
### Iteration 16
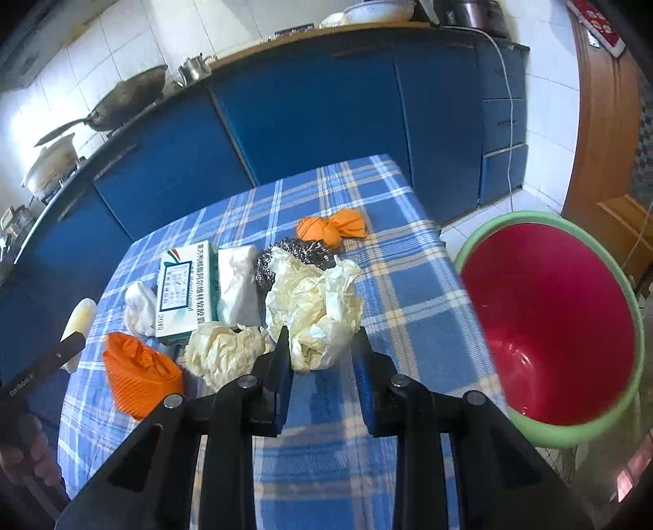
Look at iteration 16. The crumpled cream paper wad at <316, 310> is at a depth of 0.110 m.

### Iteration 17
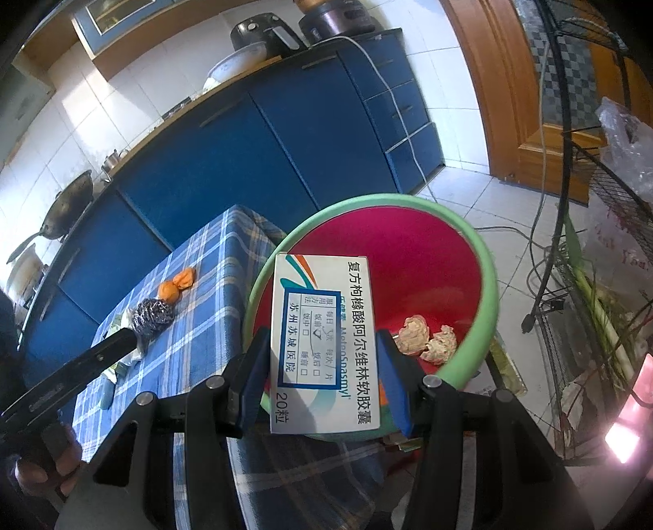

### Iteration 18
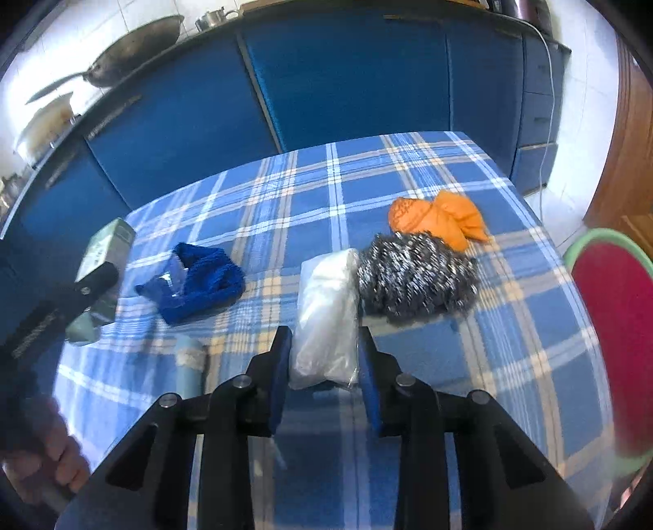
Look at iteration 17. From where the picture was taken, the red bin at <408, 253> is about 0.295 m away.
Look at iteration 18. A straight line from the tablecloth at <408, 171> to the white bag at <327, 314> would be 0.174 m long.
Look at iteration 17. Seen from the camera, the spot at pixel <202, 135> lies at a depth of 0.572 m.
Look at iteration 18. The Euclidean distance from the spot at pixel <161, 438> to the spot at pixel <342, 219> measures 0.181 m.
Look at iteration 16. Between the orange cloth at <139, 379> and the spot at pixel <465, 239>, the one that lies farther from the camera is the spot at pixel <465, 239>.
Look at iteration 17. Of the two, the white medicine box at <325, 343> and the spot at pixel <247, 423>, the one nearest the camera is the spot at pixel <247, 423>.
